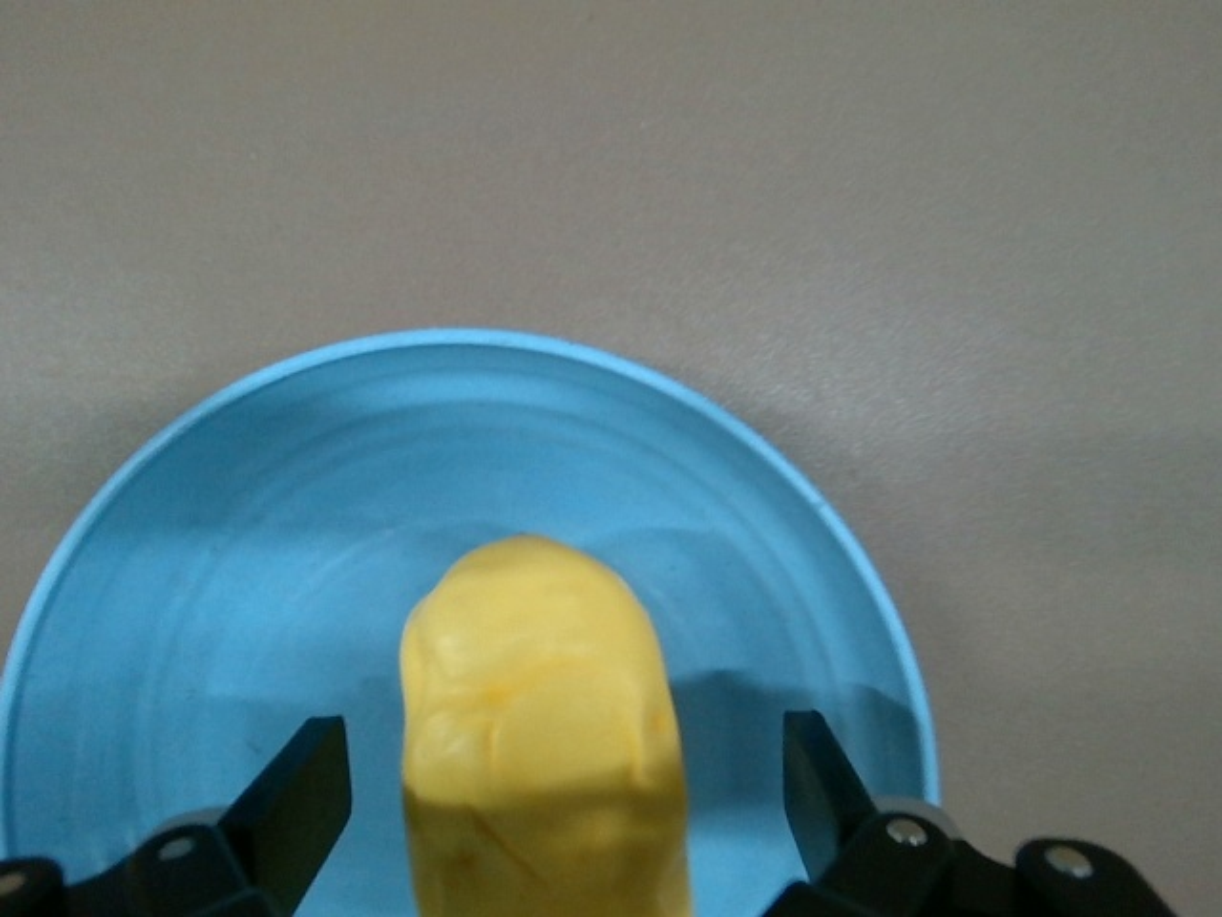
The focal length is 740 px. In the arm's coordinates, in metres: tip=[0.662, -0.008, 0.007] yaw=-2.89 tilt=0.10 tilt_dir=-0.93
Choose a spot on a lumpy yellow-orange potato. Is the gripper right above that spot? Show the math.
Lumpy yellow-orange potato: at (545, 793)
Going straight down, the gripper lands at: (566, 730)
Error right in the image ~ 0.000 m
Error up in the image ~ 0.005 m (measured parallel to the ground, though from here the point appears below the landing spot)
Image right, in the arm's axes = (cos(yaw), sin(yaw)) = (cos(-2.89), sin(-2.89)) = (-0.969, -0.249)
Image up, in the arm's axes = (-sin(yaw), cos(yaw)) = (0.249, -0.969)
Move = error right * image right + error up * image up = 0.000 * (-0.969, -0.249) + 0.005 * (0.249, -0.969) = (0.001, -0.005) m
Target = tip + move = (0.662, -0.008) + (0.001, -0.005) = (0.663, -0.013) m
Length of the move = sqrt(0.001**2 + (-0.005)**2) = 0.005 m
Lined up (within 0.02 m)? 0.005 < 0.02, so yes
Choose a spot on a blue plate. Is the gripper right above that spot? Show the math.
Blue plate: at (226, 597)
Going straight down, the gripper lands at: (566, 730)
Error right in the image ~ -0.078 m
Error up in the image ~ 0.030 m
Image right, in the arm's axes = (cos(yaw), sin(yaw)) = (cos(-2.89), sin(-2.89)) = (-0.969, -0.249)
Image up, in the arm's axes = (-sin(yaw), cos(yaw)) = (0.249, -0.969)
Move = error right * image right + error up * image up = -0.078 * (-0.969, -0.249) + 0.030 * (0.249, -0.969) = (0.083, -0.010) m
Target = tip + move = (0.662, -0.008) + (0.083, -0.010) = (0.745, -0.018) m
Length of the move = sqrt(0.083**2 + (-0.010)**2) = 0.084 m
Lined up (within 0.02 m)? 0.084 >= 0.02, so no
